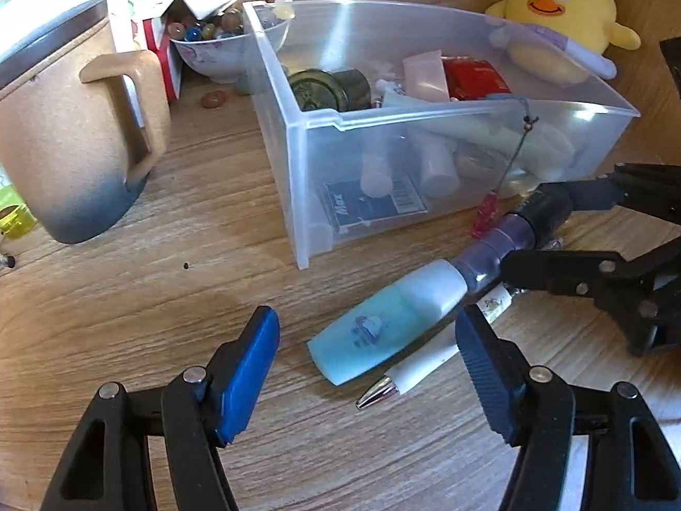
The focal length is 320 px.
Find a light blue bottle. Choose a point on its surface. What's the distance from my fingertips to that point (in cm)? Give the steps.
Where the fingertips would meet: at (367, 312), depth ≈ 13.1 cm
Light blue bottle: at (378, 328), depth ≈ 11.5 cm
Ahead = object depth − fingertip depth = 11.5 − 13.1 = -1.6 cm
Right of the fingertips ≈ 0.4 cm
Down from the fingertips ≈ 0.2 cm
Total distance = √(ahead² + right² + down²) = √((-1.6)² + 0.4² + 0.2²) = 1.7 cm
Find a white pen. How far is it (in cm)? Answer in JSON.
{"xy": [401, 378], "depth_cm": 10.4}
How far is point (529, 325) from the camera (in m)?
0.137
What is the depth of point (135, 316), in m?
0.114
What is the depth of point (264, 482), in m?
0.085
